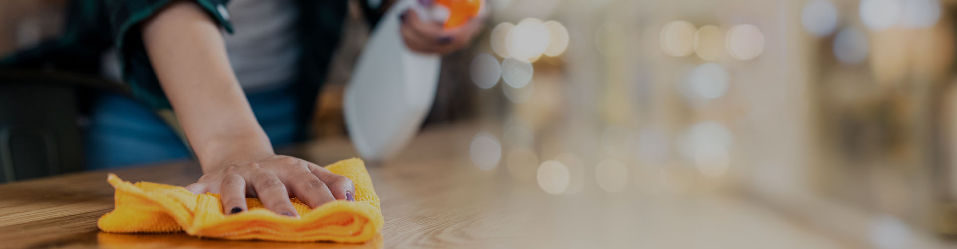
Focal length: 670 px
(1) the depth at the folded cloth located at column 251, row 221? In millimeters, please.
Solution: 520
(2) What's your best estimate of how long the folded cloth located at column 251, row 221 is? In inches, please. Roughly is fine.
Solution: 9
